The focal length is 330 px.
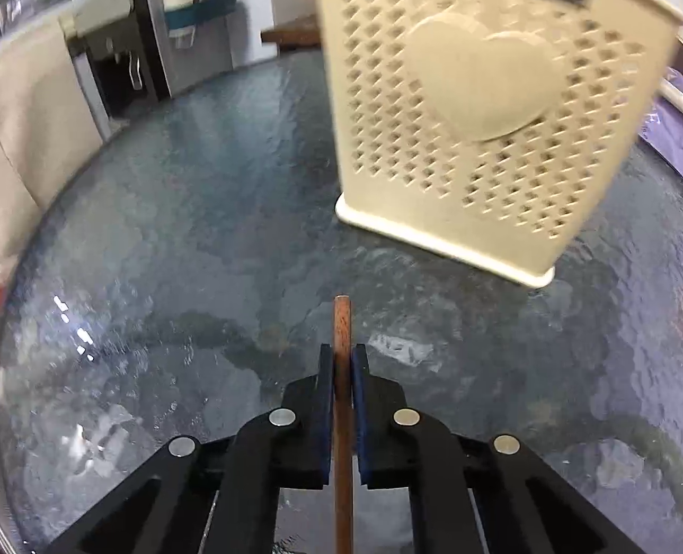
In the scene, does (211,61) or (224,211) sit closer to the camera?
(224,211)

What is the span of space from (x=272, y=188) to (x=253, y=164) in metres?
0.038

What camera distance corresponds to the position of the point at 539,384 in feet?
0.423

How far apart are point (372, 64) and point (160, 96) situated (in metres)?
0.751

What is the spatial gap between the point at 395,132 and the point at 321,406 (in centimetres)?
11.1

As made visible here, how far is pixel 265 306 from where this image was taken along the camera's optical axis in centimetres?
16.2

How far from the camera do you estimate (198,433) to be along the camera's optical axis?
123 millimetres

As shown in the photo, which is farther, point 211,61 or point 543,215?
point 211,61

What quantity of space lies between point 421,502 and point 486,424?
0.087 m

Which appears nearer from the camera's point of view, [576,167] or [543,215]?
[576,167]

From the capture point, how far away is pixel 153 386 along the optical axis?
136 millimetres

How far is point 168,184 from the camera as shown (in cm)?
22.8

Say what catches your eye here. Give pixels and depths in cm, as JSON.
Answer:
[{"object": "holder", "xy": [477, 103], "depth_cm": 10.0}, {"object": "reddish wooden stick", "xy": [343, 329], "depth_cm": 12.0}]

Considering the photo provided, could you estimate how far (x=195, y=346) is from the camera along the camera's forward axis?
149 mm

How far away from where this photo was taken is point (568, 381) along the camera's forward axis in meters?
0.127

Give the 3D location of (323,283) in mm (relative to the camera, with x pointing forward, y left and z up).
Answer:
(168, 9, -3)

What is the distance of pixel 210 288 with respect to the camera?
0.169 meters

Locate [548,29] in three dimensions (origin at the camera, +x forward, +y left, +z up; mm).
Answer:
(64, -66, 77)
